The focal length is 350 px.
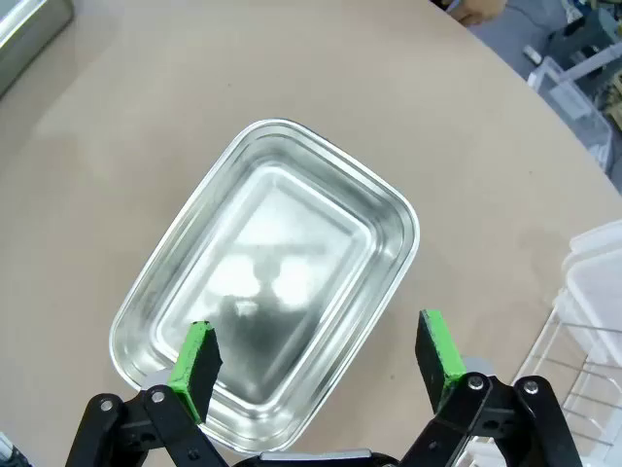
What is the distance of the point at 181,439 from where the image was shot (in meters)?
0.07

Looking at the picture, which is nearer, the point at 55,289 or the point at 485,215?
the point at 55,289

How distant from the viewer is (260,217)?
0.821 feet

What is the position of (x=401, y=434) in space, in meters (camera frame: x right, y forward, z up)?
(0.074, 0.252, -0.156)

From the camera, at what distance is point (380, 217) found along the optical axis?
24.6 centimetres

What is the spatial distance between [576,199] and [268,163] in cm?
31.3

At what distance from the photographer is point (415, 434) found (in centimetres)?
25.4

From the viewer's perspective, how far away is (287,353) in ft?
0.80

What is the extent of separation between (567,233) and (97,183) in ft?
1.40

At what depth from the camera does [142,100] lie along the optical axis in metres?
0.24

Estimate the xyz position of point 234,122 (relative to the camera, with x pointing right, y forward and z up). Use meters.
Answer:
(-0.057, 0.254, 0.090)

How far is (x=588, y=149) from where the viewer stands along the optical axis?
48.68 inches

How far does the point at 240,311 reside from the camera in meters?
0.24

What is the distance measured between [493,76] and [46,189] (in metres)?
0.42

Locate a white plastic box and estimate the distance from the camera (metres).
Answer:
[598, 282], 0.220 metres

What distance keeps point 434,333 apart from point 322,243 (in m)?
0.14
